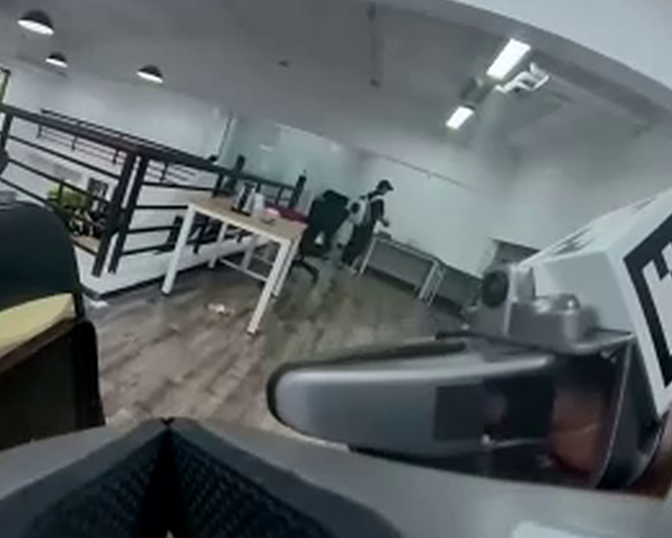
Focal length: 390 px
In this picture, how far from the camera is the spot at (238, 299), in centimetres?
329.0 centimetres
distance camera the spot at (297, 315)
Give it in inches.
141.9 inches
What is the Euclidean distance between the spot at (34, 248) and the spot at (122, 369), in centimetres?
126.7 centimetres
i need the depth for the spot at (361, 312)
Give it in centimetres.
469.2 centimetres
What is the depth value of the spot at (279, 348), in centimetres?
271.8 centimetres
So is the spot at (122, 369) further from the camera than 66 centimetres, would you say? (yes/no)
yes
